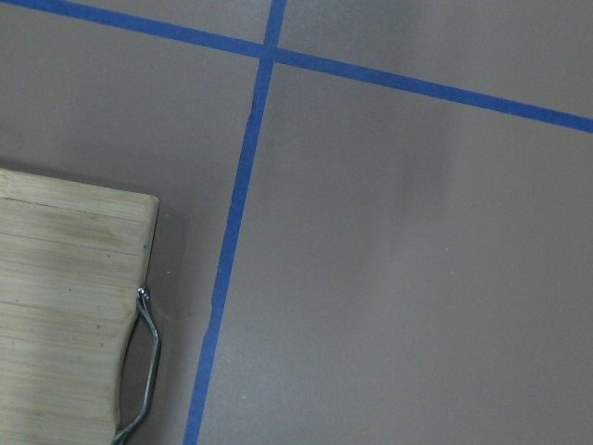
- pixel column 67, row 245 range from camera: 11.2 inches
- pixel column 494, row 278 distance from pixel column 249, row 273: 7.3 inches
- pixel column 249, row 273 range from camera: 12.3 inches
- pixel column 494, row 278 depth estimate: 12.8 inches
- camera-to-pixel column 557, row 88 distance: 12.9 inches
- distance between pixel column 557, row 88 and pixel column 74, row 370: 15.9 inches
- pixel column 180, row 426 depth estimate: 12.2 inches
